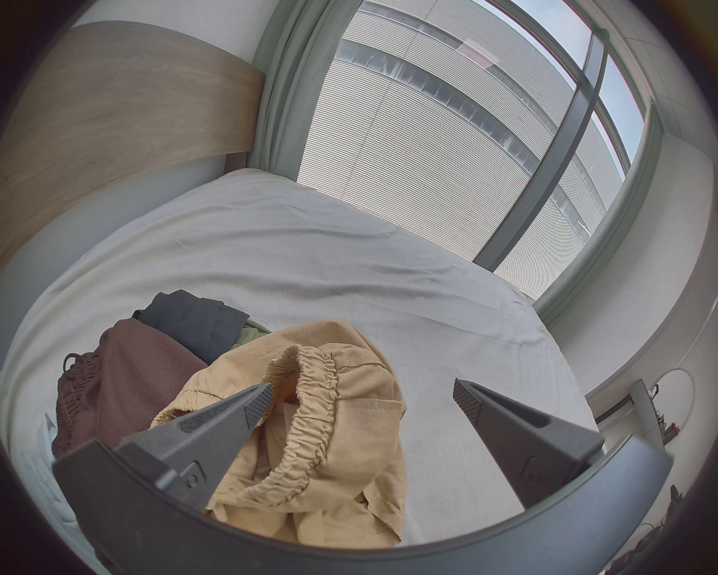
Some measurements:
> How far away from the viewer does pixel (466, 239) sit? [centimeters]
122.0 centimeters.
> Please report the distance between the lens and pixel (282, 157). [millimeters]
803 millimeters.
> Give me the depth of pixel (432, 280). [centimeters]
64.9 centimeters.
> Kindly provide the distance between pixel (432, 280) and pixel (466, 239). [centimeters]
81.4 centimeters.
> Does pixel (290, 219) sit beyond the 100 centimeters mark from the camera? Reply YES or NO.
NO.
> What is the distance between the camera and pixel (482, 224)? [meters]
1.149 meters.
